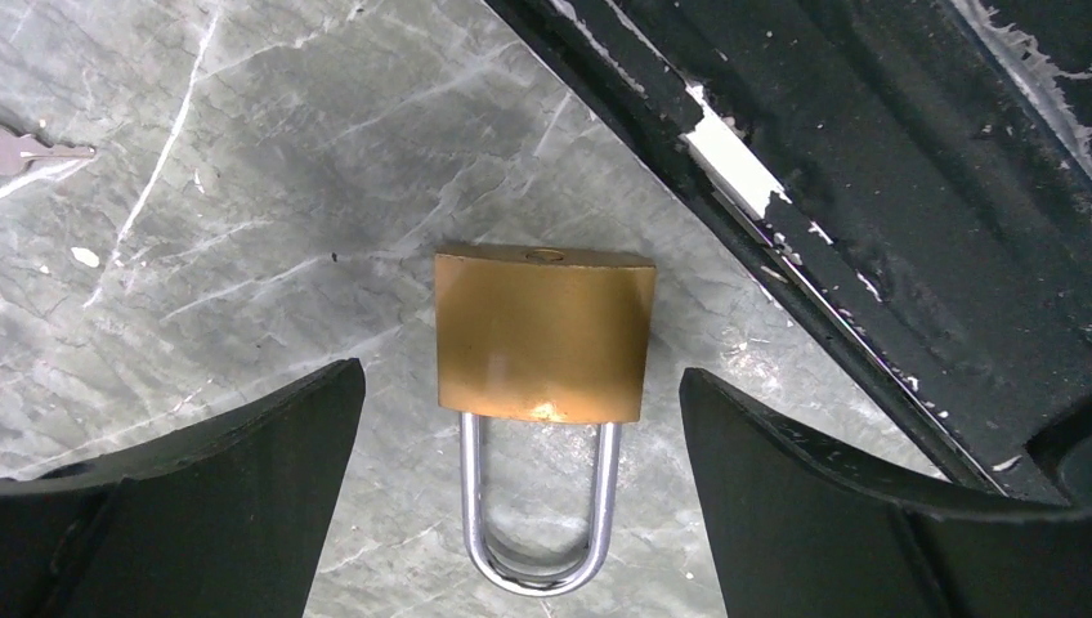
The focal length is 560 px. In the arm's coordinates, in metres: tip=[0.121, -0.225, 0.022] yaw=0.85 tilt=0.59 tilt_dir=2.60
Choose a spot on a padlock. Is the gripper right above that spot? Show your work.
Padlock: pixel (544, 309)
Where the gripper would land: (521, 377)
Gap right in the image ≈ 0.006 m
Gap up in the image ≈ 0.021 m
Image right, in the arm's axes = (cos(yaw), sin(yaw)) = (cos(0.85), sin(0.85)) = (0.660, 0.751)
Image up, in the arm's axes = (-sin(yaw), cos(yaw)) = (-0.751, 0.660)
Move = gap right × image right + gap up × image up = 0.006 × (0.660, 0.751) + 0.021 × (-0.751, 0.660) = (-0.012, 0.018) m
Target = tip + move = (0.121, -0.225) + (-0.012, 0.018) = (0.109, -0.207) m
Distance to move = √((-0.012)² + 0.018²) = 0.022 m
Lined up (within 0.02 m)? 0.022 ≥ 0.02, so no
